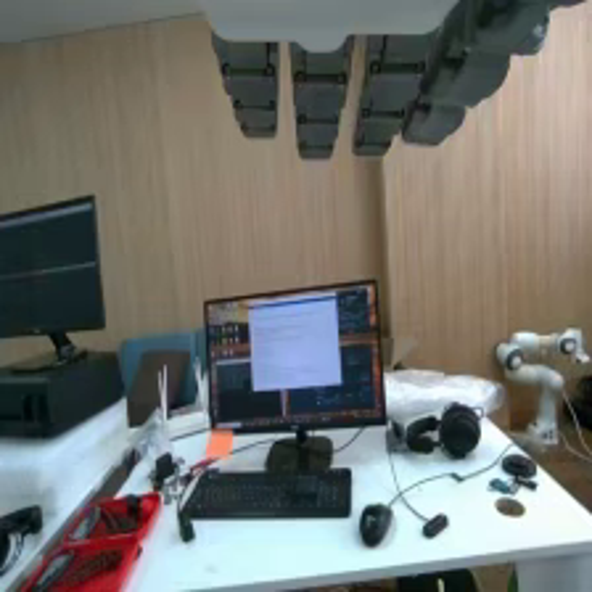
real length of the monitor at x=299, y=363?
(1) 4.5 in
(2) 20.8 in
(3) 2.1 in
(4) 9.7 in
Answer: (2) 20.8 in
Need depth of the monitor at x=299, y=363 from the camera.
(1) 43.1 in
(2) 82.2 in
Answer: (1) 43.1 in
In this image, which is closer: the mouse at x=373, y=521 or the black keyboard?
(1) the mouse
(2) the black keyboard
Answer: (1) the mouse
